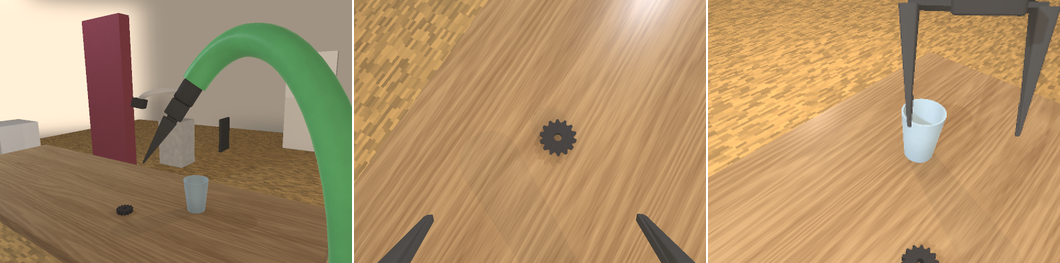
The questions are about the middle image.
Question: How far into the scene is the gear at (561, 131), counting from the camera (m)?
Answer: About 0.280 m.

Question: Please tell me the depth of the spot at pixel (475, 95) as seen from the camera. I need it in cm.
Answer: About 31.2 cm.

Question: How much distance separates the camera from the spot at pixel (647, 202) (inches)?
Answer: About 10.4 in.

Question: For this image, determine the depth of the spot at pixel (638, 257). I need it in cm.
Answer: About 25.3 cm.

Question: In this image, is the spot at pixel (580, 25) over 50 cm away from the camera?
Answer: No.

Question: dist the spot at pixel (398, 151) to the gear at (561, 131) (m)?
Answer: About 0.218 m.

